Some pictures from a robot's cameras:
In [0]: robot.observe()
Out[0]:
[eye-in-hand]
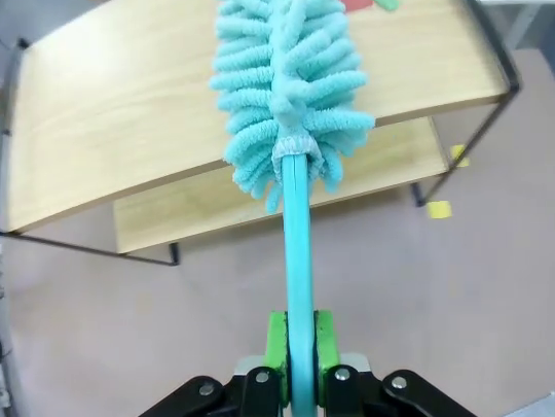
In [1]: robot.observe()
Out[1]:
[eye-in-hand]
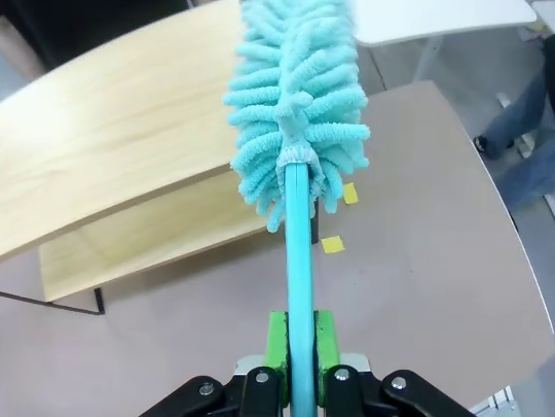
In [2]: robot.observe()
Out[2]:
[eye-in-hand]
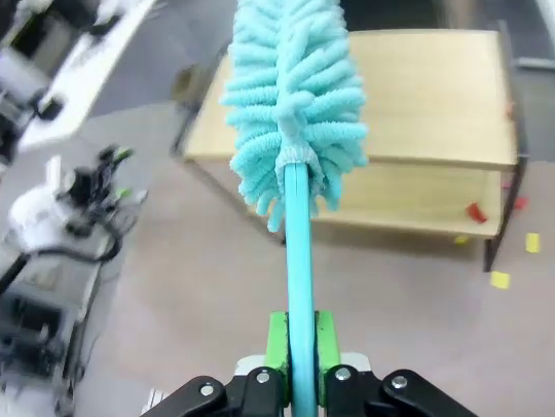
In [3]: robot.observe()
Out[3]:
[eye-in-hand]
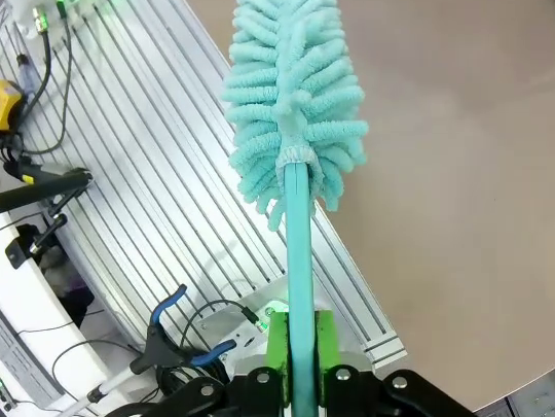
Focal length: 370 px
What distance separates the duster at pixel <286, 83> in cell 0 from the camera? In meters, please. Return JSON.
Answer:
{"value_m": 0.139}
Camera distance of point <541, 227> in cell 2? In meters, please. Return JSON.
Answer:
{"value_m": 0.552}
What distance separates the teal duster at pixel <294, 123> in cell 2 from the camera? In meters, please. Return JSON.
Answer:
{"value_m": 0.140}
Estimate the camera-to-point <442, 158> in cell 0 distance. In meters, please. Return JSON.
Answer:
{"value_m": 0.386}
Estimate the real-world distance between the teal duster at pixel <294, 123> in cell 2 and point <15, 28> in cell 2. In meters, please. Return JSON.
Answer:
{"value_m": 6.652}
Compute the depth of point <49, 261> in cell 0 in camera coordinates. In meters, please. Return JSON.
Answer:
{"value_m": 0.631}
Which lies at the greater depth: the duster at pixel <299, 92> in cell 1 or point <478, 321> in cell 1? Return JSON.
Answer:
{"value": "point <478, 321> in cell 1"}
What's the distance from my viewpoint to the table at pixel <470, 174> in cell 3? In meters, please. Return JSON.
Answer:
{"value_m": 0.371}
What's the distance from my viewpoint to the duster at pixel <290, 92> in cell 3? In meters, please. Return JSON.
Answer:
{"value_m": 0.144}
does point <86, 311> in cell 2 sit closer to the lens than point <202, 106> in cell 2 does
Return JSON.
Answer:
{"value": false}
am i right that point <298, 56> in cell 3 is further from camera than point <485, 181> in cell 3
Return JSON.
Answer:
{"value": false}
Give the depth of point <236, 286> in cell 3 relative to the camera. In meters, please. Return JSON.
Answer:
{"value_m": 0.608}
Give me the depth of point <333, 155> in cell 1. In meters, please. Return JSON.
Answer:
{"value_m": 0.156}
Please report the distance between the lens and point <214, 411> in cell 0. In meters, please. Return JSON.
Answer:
{"value_m": 0.091}
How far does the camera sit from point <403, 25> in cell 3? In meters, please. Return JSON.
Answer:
{"value_m": 0.348}
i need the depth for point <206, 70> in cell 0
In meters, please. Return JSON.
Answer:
{"value_m": 0.250}
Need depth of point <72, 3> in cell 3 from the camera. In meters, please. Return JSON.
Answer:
{"value_m": 0.518}
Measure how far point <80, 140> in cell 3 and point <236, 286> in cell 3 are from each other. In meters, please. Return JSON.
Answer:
{"value_m": 0.387}
